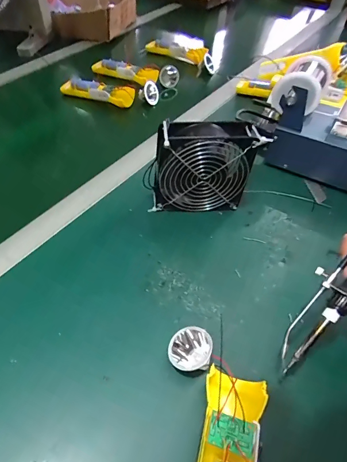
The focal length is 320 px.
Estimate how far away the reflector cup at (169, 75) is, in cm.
74.6
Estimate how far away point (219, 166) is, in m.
0.416
